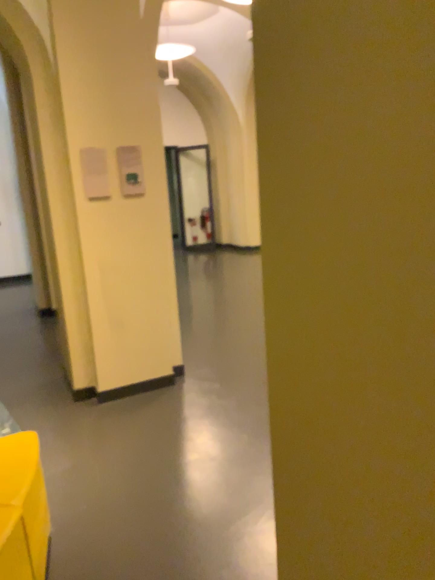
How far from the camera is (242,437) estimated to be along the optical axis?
2.80 metres

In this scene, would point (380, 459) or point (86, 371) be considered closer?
point (380, 459)

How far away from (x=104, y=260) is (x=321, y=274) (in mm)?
2824

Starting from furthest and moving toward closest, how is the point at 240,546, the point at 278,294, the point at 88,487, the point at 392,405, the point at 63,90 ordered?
the point at 63,90 > the point at 88,487 > the point at 240,546 > the point at 278,294 > the point at 392,405

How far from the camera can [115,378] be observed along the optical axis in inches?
135

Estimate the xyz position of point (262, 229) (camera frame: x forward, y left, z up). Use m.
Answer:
(0.68, -0.06, 0.08)

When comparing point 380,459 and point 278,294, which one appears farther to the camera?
point 278,294

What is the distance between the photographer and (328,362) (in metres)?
0.59

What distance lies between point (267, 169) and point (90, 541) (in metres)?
1.97

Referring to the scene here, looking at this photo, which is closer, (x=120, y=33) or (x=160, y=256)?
(x=120, y=33)

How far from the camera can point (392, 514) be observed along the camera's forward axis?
52cm

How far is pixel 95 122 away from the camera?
306 cm

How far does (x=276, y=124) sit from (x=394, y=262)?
26 centimetres

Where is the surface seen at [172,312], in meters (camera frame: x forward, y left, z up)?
(3.58, 0.32, -0.21)

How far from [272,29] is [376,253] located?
12.4 inches

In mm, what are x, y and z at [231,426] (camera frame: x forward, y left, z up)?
(2932, -87, -852)

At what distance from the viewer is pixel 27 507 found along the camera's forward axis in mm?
1709

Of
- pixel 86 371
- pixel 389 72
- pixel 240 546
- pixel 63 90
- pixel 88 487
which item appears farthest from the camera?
pixel 86 371

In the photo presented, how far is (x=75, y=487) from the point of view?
96.4 inches

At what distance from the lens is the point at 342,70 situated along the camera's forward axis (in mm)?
494

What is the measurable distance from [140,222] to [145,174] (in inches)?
12.5

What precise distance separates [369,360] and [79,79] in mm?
2980

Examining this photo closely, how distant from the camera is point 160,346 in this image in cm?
354
